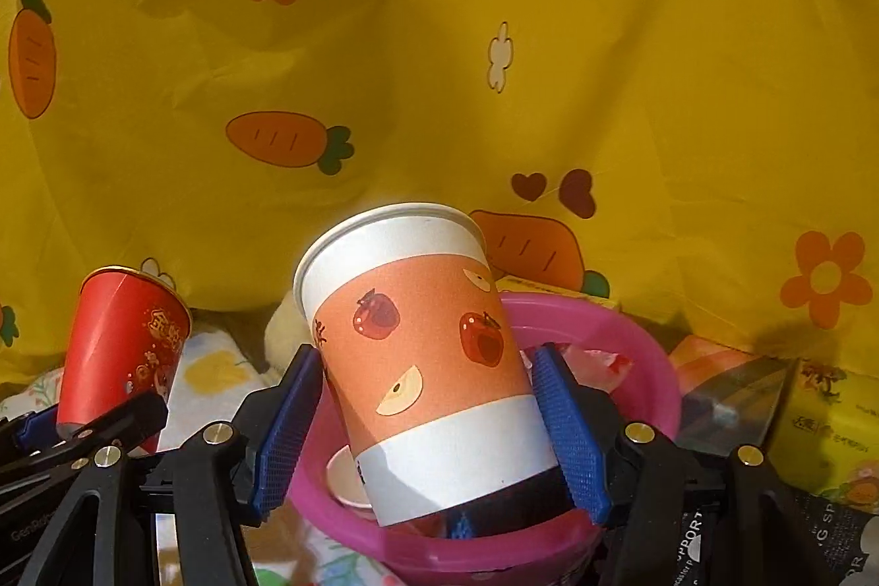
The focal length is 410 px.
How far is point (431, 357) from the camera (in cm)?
9.6
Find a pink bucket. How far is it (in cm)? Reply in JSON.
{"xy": [500, 583], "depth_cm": 16.2}
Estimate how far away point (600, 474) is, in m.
0.07
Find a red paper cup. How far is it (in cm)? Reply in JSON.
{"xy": [130, 330], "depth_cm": 15.2}
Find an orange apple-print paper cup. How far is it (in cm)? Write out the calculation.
Pixel: (394, 291)
Opposite edges: (330, 387), (507, 325)
Span in the image = sqrt((507 - 330)**2 + (387 - 325)**2) = 188 px
Physical span ~ 5.2 cm
Depth = focal length * physical span / span in the image = 410 * 5.2 / 188 = 11.3 cm
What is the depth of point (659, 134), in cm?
28.6
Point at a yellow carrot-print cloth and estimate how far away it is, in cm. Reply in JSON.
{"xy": [672, 53], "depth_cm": 24.2}
